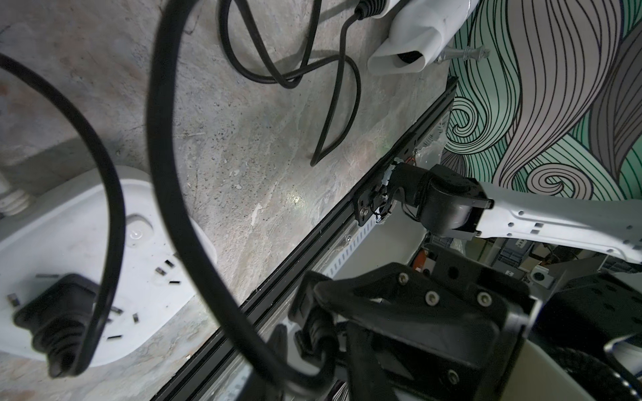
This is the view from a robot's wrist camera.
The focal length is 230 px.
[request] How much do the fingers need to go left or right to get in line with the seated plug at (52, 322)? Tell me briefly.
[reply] 0.116 meters to the left to line up with the seated plug at (52, 322).
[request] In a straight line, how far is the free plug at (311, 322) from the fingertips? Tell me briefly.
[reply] roughly 0.005 meters
